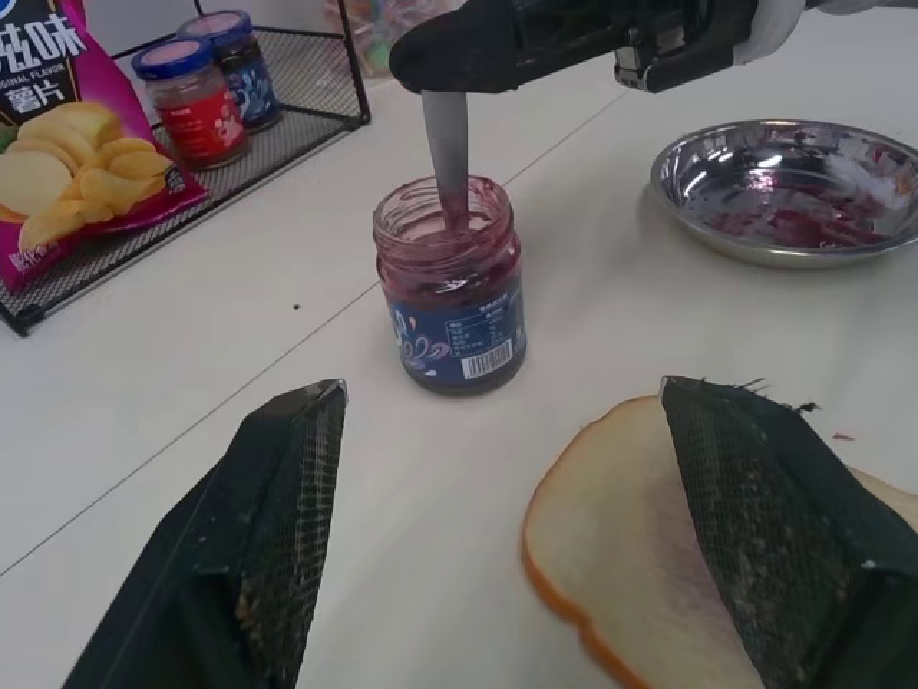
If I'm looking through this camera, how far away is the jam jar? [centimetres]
Around 20.2 centimetres.
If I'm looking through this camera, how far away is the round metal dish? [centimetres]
Around 32.4 centimetres.
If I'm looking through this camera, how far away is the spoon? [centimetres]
Around 20.7 centimetres.
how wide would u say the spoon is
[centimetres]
Around 1.3 centimetres.
